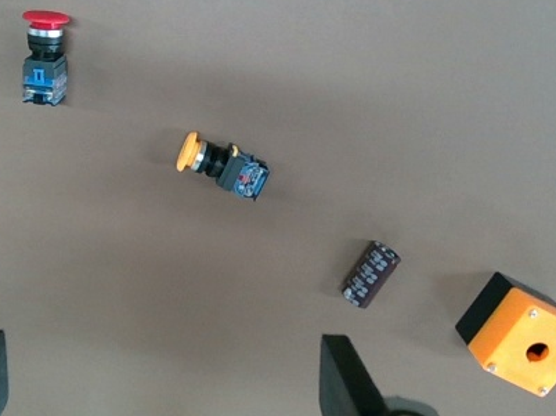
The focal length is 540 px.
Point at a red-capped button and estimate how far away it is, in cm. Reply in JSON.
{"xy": [44, 20], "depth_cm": 44.4}
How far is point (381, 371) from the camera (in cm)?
57.5
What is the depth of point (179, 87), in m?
0.492
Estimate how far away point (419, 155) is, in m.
0.505
